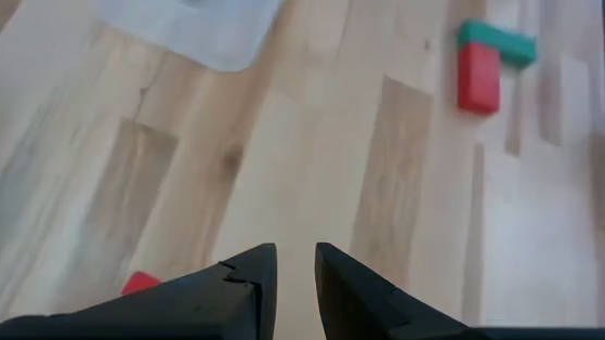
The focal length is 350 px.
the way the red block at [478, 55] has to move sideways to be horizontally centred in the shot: left.
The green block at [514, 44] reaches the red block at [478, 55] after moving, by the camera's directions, 4.4 centimetres left, 1.7 centimetres down and 1.7 centimetres back.
